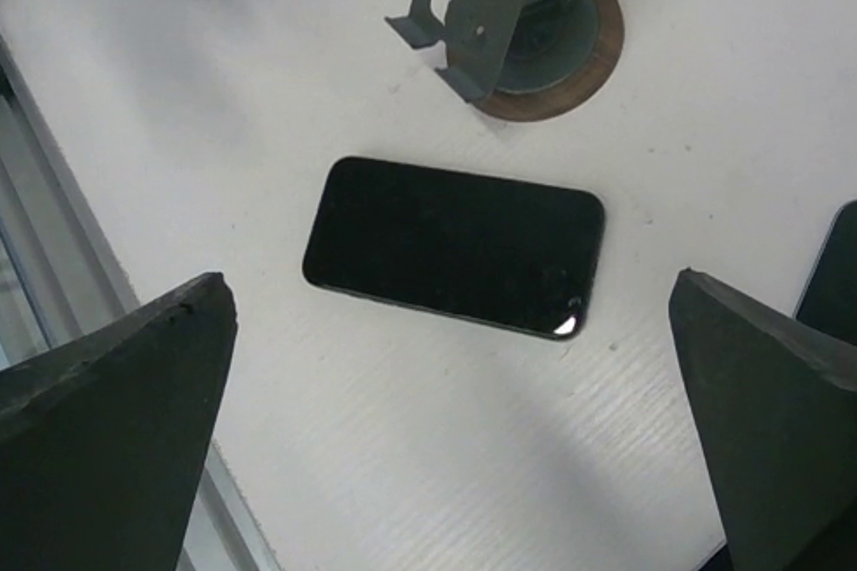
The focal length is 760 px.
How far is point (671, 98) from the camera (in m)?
0.362
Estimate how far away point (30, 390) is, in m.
0.087
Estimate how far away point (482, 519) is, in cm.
32.9
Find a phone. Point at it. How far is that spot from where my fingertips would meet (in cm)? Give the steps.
Where the fingertips would meet: at (453, 291), depth: about 14.9 cm
Phone: at (456, 245), depth: about 36.9 cm
Forward = object depth - fingertip depth = 36.9 - 14.9 = 22.0 cm
Right of the fingertips: about -0.1 cm
Down from the fingertips: about 0.4 cm
Distance = sqrt(forward^2 + right^2 + down^2) = sqrt(22.0^2 + (-0.1)^2 + 0.4^2) = 22.0 cm
